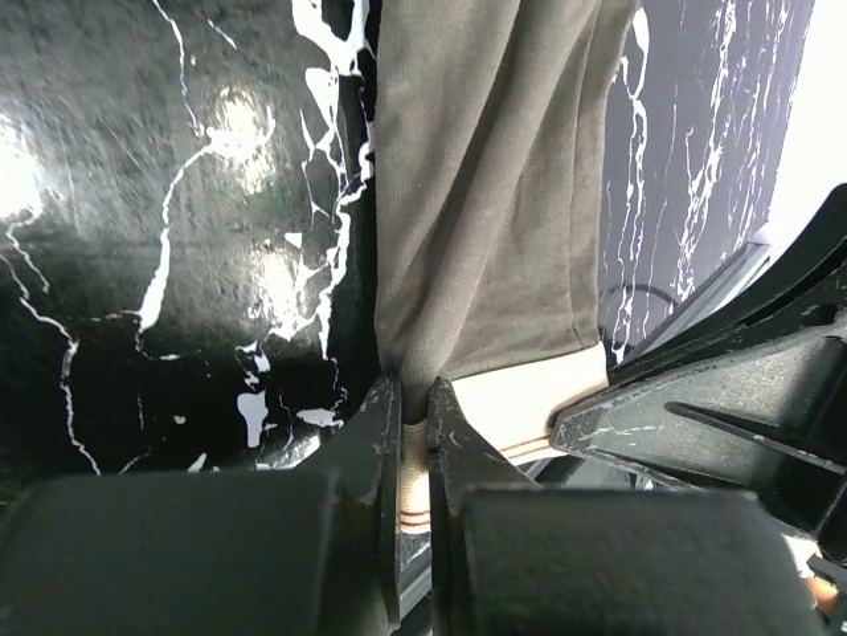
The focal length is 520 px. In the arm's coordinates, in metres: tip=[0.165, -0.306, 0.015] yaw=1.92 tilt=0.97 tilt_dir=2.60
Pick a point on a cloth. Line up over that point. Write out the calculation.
Cloth: at (492, 92)
Going straight down, the gripper lands at: (393, 379)
Offset right in the picture ≈ 0.027 m
Offset up in the picture ≈ 0.082 m
Picture right, in the arm's axes = (cos(yaw), sin(yaw)) = (cos(1.92), sin(1.92)) = (-0.342, 0.940)
Picture up, in the arm's axes = (-sin(yaw), cos(yaw)) = (-0.940, -0.342)
Move = offset right × picture right + offset up × picture up = 0.027 × (-0.342, 0.940) + 0.082 × (-0.940, -0.342) = (-0.086, -0.003) m
Target = tip + move = (0.165, -0.306) + (-0.086, -0.003) = (0.079, -0.309) m
Length of the move = √((-0.086)² + (-0.003)²) = 0.086 m
Lined up before the move (within 0.02 m)? 0.086 ≥ 0.02, so no
